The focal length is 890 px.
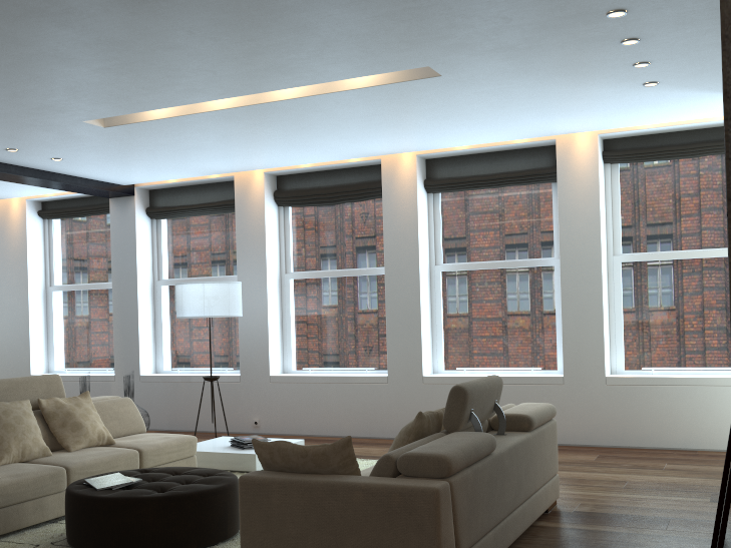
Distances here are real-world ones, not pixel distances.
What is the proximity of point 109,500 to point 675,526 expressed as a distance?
336 cm

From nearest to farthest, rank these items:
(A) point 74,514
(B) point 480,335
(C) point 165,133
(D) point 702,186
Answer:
(A) point 74,514, (C) point 165,133, (D) point 702,186, (B) point 480,335

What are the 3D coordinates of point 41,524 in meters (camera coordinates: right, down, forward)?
(-2.12, 1.64, 5.66)

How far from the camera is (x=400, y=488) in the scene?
384 cm

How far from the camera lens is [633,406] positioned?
27.9 feet

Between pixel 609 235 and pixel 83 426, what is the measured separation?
535 centimetres

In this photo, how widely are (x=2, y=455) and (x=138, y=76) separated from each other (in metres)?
2.72

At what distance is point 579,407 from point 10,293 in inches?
295

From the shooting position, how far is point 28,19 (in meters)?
4.81

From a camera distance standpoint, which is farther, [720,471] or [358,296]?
[358,296]

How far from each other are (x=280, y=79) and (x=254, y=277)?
4.22m

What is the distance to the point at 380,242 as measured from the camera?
9970mm

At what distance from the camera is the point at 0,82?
6006 millimetres

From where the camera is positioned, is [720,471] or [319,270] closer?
[720,471]

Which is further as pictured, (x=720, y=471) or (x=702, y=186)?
(x=702, y=186)

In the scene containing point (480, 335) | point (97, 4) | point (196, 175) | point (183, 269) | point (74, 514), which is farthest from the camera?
point (183, 269)

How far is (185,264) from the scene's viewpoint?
1100 cm

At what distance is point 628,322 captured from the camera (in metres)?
8.87

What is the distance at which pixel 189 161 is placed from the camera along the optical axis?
9284mm

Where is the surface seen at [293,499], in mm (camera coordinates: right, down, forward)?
(-332, 1039, 4044)

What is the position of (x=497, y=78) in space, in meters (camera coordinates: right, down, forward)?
(0.94, -1.39, 6.48)

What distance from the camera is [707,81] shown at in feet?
22.4

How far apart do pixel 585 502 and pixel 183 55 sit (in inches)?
158
